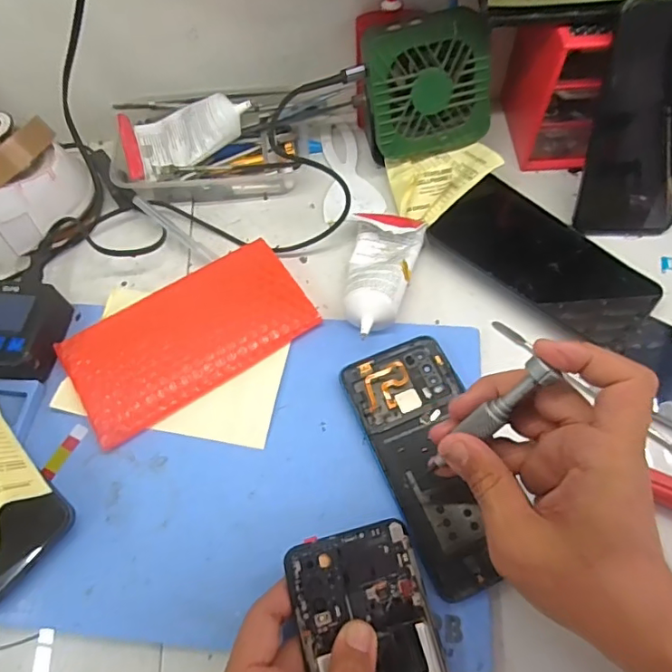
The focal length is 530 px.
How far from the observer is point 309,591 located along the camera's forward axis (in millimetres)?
290

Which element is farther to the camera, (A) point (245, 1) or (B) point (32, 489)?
(A) point (245, 1)

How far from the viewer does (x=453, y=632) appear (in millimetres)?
303

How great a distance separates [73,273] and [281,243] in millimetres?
174

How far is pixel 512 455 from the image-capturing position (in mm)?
303

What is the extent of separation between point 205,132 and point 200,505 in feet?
1.010

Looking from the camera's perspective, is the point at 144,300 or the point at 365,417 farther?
the point at 144,300

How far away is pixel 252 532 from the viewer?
1.096 feet

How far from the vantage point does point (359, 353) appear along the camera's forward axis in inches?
15.22

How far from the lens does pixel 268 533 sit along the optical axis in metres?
0.333

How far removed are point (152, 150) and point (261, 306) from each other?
19.8 centimetres

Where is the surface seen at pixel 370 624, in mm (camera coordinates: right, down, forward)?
(19, 156, 288)

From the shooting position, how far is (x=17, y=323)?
0.378 metres

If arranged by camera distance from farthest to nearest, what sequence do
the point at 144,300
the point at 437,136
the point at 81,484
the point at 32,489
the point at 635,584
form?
the point at 437,136 > the point at 144,300 > the point at 81,484 > the point at 32,489 > the point at 635,584

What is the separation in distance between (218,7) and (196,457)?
378 millimetres

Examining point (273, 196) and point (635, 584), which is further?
point (273, 196)

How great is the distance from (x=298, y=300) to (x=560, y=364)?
0.201 meters

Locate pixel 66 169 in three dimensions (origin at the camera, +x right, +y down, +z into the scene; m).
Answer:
(-0.222, -0.137, 0.440)

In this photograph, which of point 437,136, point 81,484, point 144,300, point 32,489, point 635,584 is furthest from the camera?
point 437,136

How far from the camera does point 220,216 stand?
46.8 cm

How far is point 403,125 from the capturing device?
1.455 feet

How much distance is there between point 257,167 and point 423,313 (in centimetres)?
19.6

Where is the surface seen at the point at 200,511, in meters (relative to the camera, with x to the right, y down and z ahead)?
(-0.086, 0.112, 0.340)
